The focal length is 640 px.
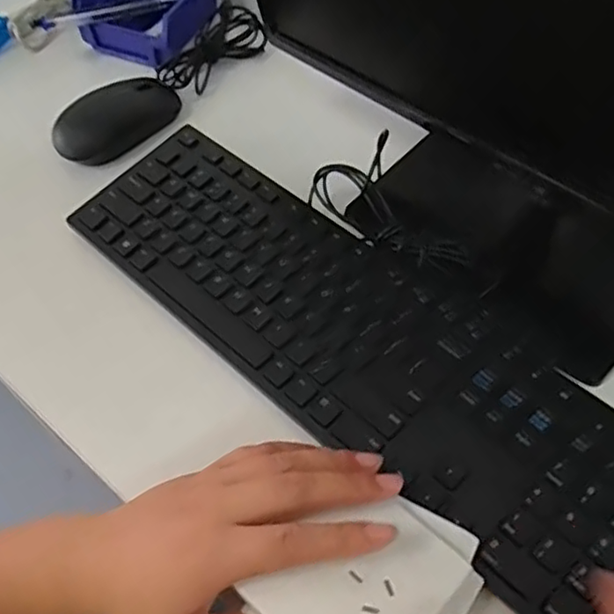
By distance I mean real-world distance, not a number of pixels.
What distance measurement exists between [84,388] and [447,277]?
75.4cm

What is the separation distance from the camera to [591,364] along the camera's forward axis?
40.3 centimetres

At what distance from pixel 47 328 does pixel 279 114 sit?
532 mm

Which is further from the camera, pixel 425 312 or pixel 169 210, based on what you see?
pixel 169 210

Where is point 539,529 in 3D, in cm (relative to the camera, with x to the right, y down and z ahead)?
(12.1, 11.7, 33.7)

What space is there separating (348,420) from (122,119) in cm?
31.9

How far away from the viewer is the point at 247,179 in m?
0.479

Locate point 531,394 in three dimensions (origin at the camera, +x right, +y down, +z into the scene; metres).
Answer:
(0.129, 0.051, 0.376)

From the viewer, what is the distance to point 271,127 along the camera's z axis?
56.2 cm

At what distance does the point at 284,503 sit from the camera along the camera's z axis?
297 millimetres

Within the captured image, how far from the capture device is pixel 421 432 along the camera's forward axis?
14.54 inches

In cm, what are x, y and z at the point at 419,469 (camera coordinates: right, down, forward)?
(6.2, 9.1, 35.8)

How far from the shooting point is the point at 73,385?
3.270 ft

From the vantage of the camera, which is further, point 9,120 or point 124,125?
point 9,120

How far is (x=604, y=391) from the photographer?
39.2 cm

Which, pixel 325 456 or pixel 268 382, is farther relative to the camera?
pixel 268 382

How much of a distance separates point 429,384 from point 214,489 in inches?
5.71

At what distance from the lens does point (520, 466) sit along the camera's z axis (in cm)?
35.5

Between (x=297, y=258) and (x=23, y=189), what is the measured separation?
0.380 meters

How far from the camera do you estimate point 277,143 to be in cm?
57.2

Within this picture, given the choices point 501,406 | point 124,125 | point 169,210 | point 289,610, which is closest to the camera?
point 289,610

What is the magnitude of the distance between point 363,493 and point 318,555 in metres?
0.036

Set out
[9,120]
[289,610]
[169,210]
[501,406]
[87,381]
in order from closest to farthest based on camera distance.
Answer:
[289,610], [501,406], [169,210], [9,120], [87,381]
